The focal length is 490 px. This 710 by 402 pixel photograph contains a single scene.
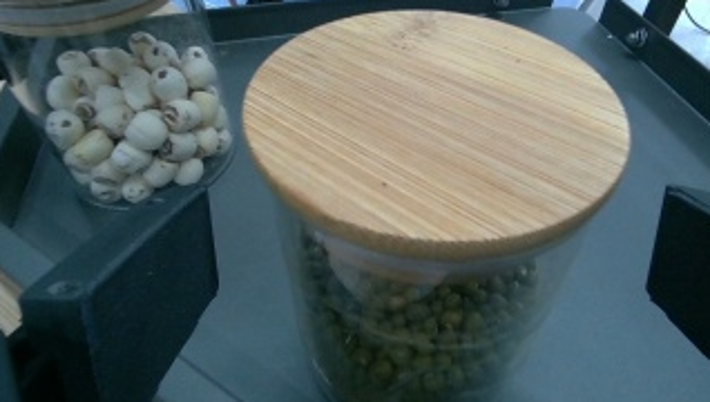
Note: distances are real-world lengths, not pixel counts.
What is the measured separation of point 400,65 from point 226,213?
4.34 inches

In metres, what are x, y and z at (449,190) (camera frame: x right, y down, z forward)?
(0.014, -0.001, 0.069)

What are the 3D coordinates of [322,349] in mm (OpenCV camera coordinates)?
(-7, 33, 112)

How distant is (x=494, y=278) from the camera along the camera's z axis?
0.075 meters

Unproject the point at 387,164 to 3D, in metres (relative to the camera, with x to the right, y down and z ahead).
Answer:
(0.005, -0.006, 0.073)

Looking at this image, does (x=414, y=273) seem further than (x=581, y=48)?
No

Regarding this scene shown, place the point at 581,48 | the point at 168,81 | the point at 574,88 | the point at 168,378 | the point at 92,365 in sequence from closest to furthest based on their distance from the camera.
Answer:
the point at 92,365
the point at 574,88
the point at 168,378
the point at 168,81
the point at 581,48

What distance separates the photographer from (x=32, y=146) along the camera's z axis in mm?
200

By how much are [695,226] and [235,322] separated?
0.124 metres

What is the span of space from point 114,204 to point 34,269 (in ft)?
0.142

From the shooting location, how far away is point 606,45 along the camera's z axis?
0.252 metres

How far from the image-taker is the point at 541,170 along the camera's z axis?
0.071 meters

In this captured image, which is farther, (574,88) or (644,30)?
(644,30)

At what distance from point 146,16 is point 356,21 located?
7.0 centimetres

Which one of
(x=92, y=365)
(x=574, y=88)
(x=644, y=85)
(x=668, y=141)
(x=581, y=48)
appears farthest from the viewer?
(x=581, y=48)

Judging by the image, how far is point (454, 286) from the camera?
0.245 ft

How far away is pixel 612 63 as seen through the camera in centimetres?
24.1

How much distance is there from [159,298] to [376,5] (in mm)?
225

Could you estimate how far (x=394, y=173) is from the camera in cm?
7.1

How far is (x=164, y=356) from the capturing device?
0.080 meters

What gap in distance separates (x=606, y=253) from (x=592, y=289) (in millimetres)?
17

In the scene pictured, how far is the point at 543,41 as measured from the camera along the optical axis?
9.7 centimetres

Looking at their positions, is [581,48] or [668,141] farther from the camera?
[581,48]
